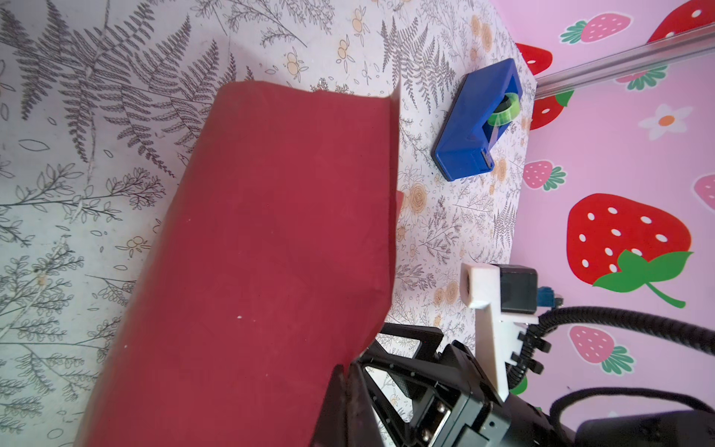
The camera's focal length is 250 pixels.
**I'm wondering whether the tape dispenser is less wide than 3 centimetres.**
nope

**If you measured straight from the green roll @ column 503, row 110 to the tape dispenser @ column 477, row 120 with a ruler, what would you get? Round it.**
4 centimetres

